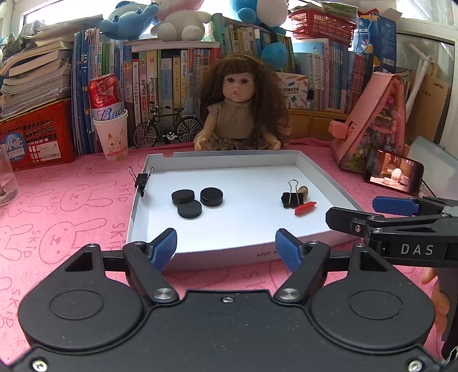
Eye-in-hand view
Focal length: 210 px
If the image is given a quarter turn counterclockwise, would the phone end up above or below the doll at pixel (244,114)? above
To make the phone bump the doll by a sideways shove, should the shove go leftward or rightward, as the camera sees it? leftward
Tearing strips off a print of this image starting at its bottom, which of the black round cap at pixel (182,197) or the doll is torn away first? the black round cap
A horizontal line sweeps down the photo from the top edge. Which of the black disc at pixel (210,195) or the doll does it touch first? the doll
